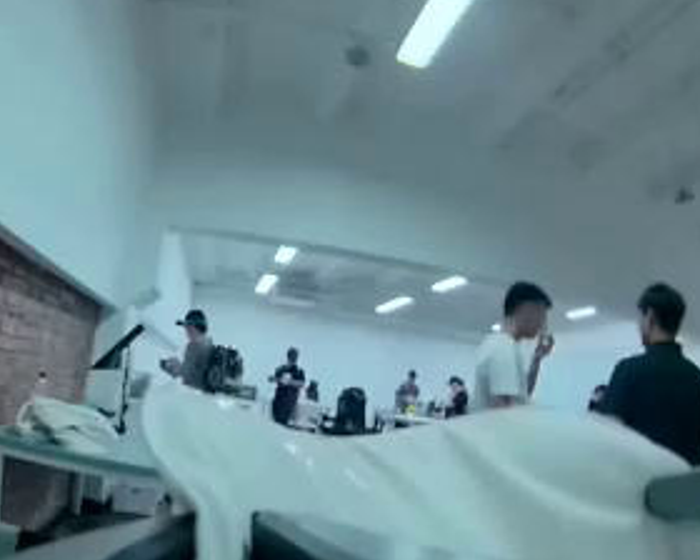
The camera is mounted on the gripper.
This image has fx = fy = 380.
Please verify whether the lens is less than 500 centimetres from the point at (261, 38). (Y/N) Y
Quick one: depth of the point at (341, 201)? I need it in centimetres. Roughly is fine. 303
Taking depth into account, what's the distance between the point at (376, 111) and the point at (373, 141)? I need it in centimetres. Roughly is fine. 31
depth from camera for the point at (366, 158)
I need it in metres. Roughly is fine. 3.23
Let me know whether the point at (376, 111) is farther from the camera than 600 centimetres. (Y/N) N
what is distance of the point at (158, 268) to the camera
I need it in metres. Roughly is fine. 2.41
